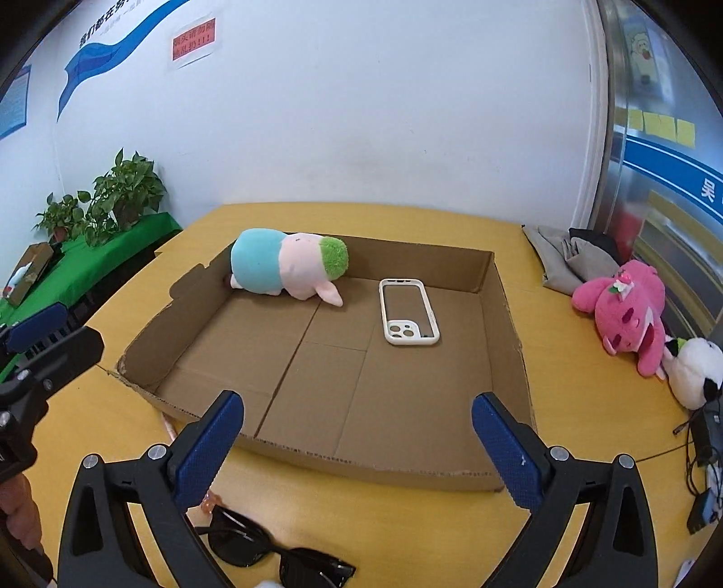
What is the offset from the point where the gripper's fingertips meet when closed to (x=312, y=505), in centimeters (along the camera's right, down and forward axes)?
(-4.4, 14.3, 8.2)

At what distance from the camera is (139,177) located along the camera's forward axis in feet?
2.46

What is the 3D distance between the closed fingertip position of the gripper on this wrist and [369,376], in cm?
20.0

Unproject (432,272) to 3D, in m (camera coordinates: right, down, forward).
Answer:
(0.124, -0.065, 0.450)

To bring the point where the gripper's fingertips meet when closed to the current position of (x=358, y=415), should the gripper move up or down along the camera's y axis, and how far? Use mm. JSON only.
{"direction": "down", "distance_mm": 74}

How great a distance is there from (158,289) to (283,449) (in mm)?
510

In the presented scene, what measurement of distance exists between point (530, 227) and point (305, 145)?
751mm

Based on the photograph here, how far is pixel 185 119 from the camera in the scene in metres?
0.72

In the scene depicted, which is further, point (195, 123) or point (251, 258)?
point (195, 123)

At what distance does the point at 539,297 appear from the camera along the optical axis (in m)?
0.46

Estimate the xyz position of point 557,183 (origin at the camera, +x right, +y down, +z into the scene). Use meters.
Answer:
(0.637, -0.411, 0.651)

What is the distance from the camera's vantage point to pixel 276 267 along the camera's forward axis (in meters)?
0.38

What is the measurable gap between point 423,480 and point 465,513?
0.266 ft

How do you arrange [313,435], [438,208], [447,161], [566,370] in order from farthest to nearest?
1. [438,208]
2. [447,161]
3. [566,370]
4. [313,435]

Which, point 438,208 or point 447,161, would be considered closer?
point 447,161

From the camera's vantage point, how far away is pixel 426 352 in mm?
352

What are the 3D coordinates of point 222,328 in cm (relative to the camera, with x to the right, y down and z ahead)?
(-20.7, 2.5, 38.7)

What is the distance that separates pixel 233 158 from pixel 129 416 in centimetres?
89.8

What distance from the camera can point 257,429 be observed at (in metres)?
0.27

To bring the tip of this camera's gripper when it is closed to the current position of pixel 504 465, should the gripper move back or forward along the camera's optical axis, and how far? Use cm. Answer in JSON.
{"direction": "back", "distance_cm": 5.5}

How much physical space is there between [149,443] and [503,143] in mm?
1028

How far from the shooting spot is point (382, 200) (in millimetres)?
842

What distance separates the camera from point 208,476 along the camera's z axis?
7.1 centimetres

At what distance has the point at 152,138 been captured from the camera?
76.9cm

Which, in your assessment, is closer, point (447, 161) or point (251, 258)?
point (251, 258)

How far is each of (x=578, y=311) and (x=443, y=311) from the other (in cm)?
30.7

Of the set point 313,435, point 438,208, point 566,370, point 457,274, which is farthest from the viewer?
point 438,208
